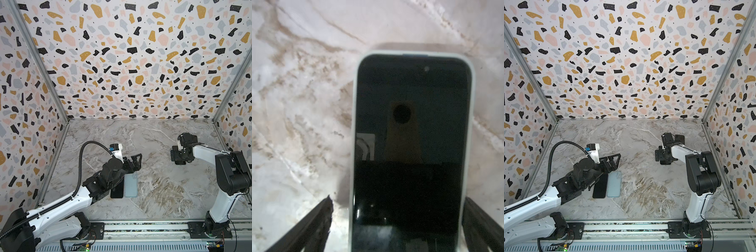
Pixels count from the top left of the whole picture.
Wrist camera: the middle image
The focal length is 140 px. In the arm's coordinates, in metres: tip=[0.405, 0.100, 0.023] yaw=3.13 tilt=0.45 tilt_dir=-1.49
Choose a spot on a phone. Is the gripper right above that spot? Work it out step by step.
Phone: pixel (412, 131)
Going straight down, the gripper lands at: (395, 205)
Error right in the image ≈ 0.011 m
Error up in the image ≈ 0.047 m
Image right, in the arm's axes = (cos(yaw), sin(yaw)) = (cos(3.13), sin(3.13)) = (-1.000, 0.012)
Image up, in the arm's axes = (-sin(yaw), cos(yaw)) = (-0.012, -1.000)
Move = error right · image right + error up · image up = 0.011 · (-1.000, 0.012) + 0.047 · (-0.012, -1.000) = (-0.012, -0.047) m
Target = tip + move = (0.405, 0.100) + (-0.012, -0.047) = (0.393, 0.053) m
Distance to move = √((-0.012)² + (-0.047)²) = 0.049 m
Lined up (within 0.02 m)? 0.049 ≥ 0.02, so no
